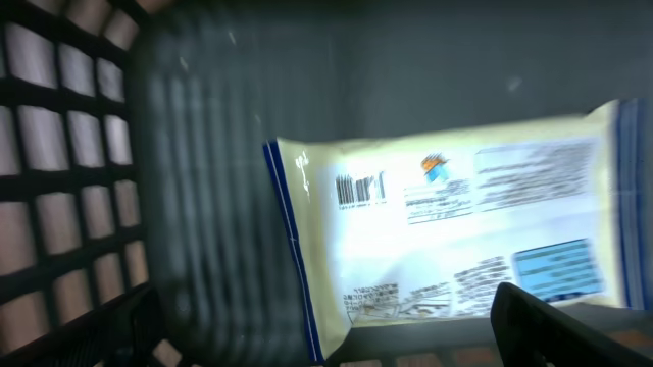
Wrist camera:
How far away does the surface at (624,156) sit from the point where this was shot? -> Close to 219 millimeters.
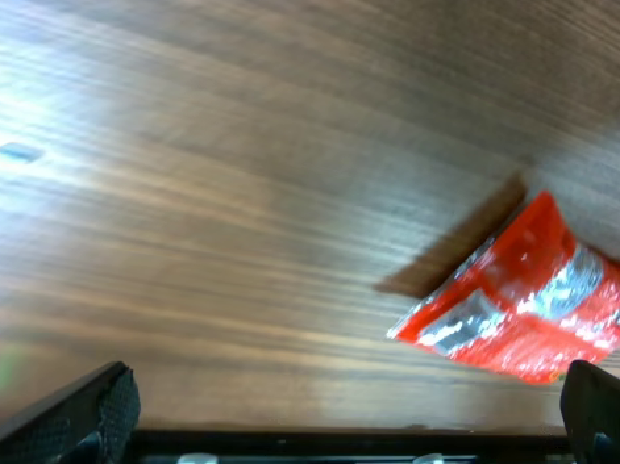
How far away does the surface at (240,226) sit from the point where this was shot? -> Close to 198 millimeters.
